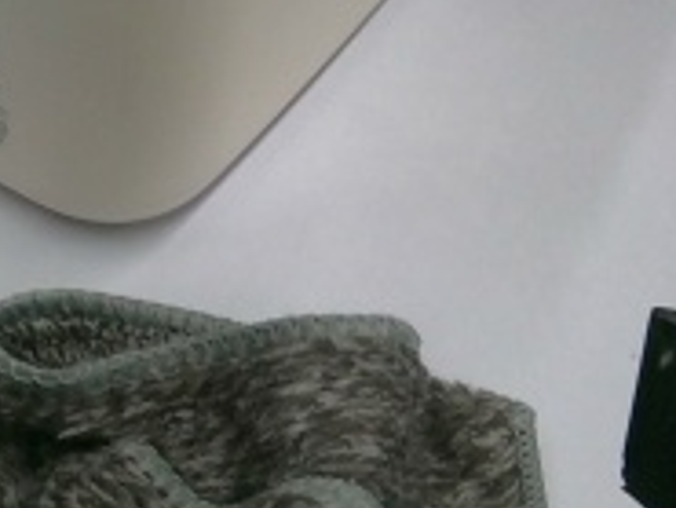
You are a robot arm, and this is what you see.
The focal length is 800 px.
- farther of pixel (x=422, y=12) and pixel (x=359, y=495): pixel (x=422, y=12)
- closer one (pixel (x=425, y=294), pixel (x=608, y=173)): pixel (x=425, y=294)
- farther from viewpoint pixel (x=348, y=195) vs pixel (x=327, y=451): pixel (x=348, y=195)
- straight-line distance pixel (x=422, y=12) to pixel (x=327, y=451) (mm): 193
